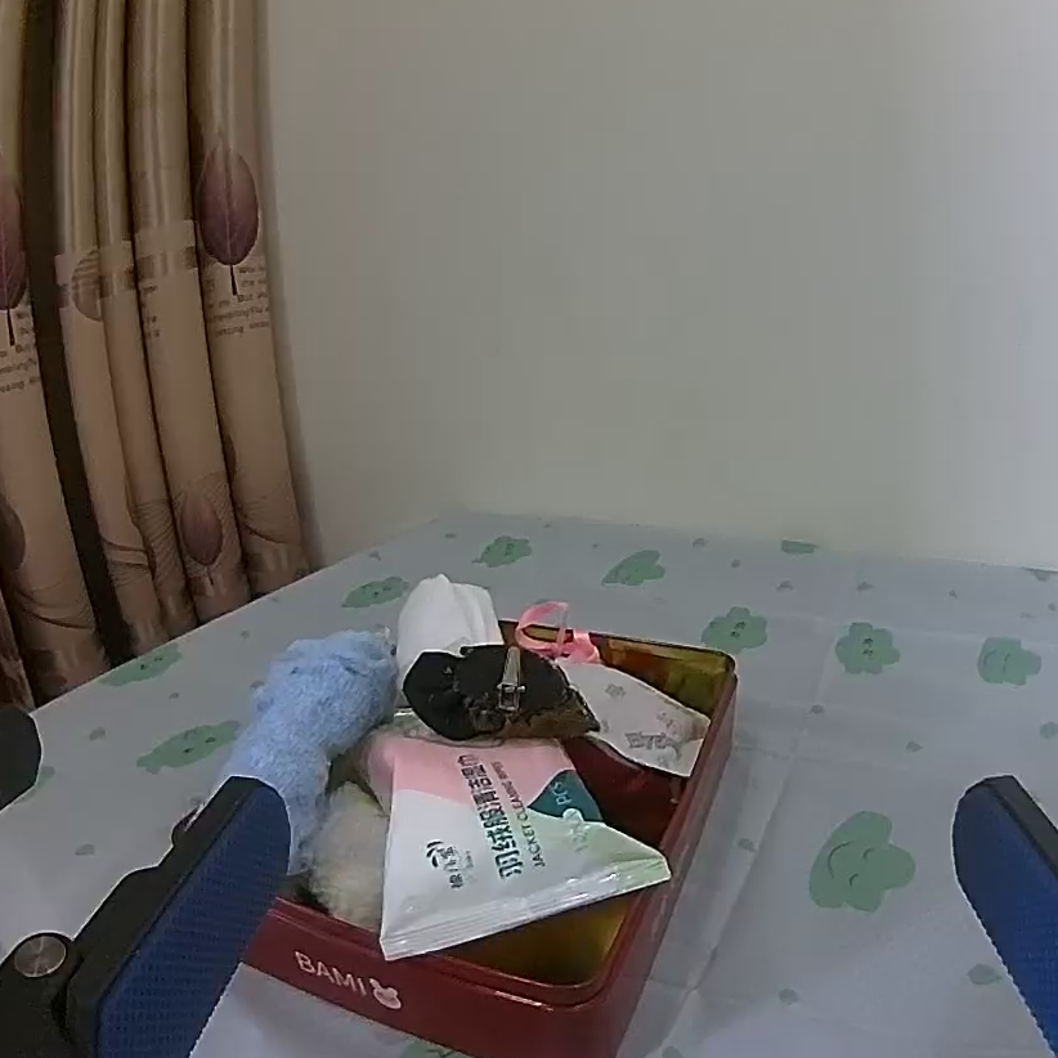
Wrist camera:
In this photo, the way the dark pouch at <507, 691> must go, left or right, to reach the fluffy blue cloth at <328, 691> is left.
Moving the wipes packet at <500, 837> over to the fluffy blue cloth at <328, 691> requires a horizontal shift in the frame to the left.
